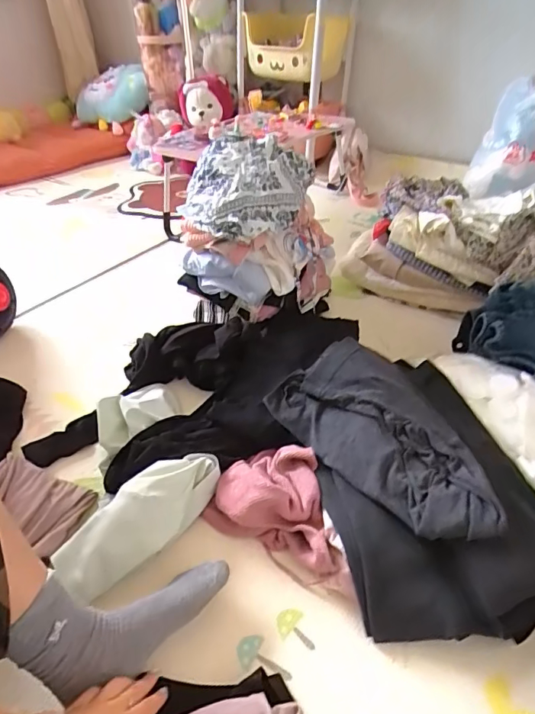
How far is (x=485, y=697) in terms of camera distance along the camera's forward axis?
52.1 cm

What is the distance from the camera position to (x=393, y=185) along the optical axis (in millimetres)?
1048

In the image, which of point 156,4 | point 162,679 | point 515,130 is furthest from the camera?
point 156,4

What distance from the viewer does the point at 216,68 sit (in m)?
1.763

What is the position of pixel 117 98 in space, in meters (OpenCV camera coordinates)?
(-0.692, -1.199, 2.153)

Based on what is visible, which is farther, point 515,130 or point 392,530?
point 515,130

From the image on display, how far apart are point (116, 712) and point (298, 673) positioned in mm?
206

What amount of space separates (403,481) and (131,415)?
446 mm

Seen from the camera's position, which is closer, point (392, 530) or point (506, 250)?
point (392, 530)

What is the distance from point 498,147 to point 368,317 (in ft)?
2.281

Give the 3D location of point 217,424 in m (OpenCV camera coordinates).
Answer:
(-0.084, 0.114, 0.794)

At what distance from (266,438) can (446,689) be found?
39.1 centimetres

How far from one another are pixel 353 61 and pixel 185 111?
63.8cm

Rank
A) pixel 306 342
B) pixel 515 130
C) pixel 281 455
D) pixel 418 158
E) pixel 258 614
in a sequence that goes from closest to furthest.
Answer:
pixel 258 614 < pixel 281 455 < pixel 306 342 < pixel 515 130 < pixel 418 158

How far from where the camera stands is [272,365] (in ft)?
2.789

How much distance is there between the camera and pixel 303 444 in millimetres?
735

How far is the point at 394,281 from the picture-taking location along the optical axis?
1.108m

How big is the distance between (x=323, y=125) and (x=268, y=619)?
4.147 ft

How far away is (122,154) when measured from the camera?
2.218 meters

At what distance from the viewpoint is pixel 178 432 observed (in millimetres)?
782

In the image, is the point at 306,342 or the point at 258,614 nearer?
the point at 258,614

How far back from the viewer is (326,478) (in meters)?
0.691

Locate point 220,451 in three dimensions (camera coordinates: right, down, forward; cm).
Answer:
(-7.5, 15.2, 75.7)
